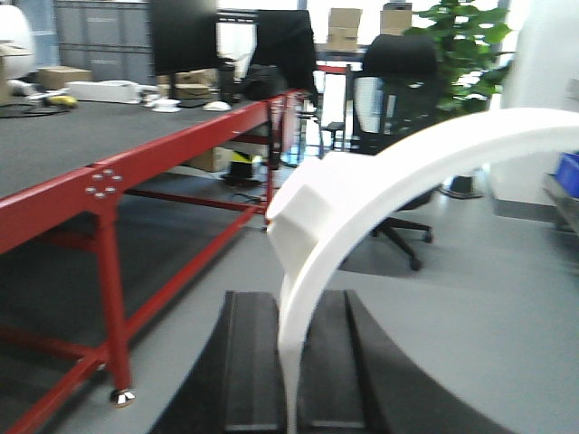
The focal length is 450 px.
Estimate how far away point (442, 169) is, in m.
0.080
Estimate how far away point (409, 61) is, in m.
2.327
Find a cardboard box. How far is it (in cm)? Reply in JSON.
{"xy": [345, 18], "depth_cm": 312.7}
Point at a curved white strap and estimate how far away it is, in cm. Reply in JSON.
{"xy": [335, 198], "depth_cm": 9.2}
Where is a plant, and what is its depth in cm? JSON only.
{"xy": [465, 32], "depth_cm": 293.6}
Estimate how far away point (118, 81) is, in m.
2.290
